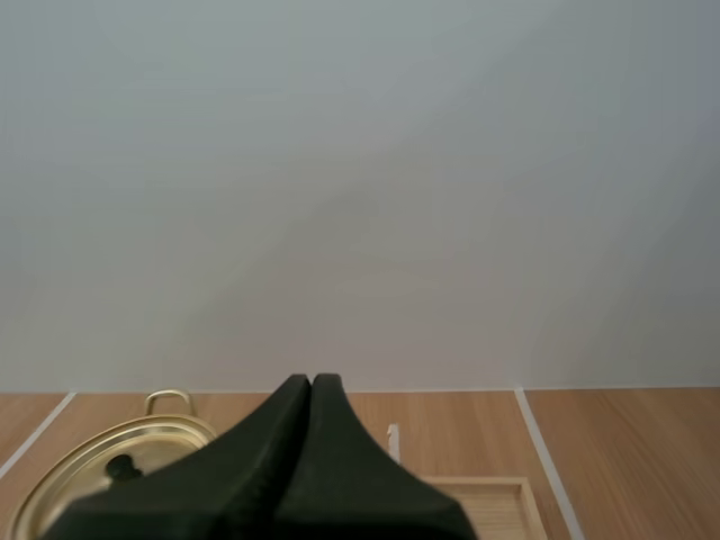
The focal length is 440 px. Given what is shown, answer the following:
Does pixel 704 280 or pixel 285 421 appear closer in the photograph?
pixel 285 421

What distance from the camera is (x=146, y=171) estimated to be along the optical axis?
446 mm

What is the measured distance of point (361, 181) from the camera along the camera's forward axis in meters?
0.440

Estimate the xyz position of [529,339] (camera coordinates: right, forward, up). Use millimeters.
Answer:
(203, 531, -79)

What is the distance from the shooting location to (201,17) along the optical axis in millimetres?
373

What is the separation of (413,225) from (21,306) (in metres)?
0.501

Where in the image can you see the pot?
(107, 461)

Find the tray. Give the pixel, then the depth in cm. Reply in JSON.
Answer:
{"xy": [495, 489], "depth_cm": 42.7}

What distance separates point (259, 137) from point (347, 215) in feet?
0.380

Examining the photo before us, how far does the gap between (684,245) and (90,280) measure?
2.209 feet

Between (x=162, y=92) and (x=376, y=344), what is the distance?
0.358 metres

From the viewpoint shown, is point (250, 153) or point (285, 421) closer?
point (285, 421)

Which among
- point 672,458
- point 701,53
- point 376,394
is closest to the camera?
point 701,53

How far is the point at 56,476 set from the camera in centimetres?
39.9

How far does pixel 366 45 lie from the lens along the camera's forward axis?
0.378 metres

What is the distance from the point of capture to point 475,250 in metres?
0.473

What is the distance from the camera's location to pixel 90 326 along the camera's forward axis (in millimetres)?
557

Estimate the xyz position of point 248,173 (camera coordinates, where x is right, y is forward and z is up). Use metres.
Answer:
(-0.116, 0.441, 0.102)

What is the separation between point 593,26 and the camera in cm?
36.2
